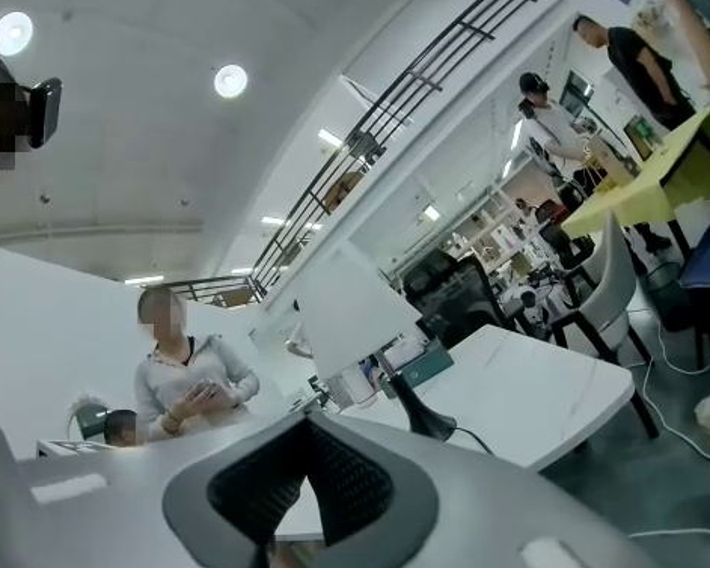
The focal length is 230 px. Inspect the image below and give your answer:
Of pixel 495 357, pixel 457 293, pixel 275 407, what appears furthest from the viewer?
pixel 275 407

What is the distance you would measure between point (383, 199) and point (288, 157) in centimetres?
271.6

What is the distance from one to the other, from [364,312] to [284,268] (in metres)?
4.368

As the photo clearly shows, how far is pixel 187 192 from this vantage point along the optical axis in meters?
3.720

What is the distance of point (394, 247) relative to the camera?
4.502 m

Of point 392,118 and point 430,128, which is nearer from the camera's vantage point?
point 430,128

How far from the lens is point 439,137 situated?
267.9 cm

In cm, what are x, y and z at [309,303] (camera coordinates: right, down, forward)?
(-7.7, 3.3, 37.9)

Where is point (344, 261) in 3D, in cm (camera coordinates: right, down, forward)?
(-1.8, -4.0, 40.0)

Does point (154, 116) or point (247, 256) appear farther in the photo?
point (247, 256)

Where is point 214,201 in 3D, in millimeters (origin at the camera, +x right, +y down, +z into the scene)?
(-3037, -1907, 4282)

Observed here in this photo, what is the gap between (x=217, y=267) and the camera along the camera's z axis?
18.210 feet

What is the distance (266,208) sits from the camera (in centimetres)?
517.1

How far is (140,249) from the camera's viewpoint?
148.93 inches

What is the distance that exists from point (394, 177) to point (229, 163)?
10.705ft

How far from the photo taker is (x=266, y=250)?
4529 mm

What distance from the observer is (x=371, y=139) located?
330.0cm

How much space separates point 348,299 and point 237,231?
5.720m

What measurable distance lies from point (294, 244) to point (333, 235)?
1105 millimetres

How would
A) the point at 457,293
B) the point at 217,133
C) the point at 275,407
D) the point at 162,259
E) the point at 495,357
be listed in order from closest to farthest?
the point at 495,357, the point at 457,293, the point at 275,407, the point at 217,133, the point at 162,259

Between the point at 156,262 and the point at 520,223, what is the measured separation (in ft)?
23.509

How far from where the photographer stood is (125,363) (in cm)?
121.0

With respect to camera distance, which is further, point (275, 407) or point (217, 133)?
point (217, 133)
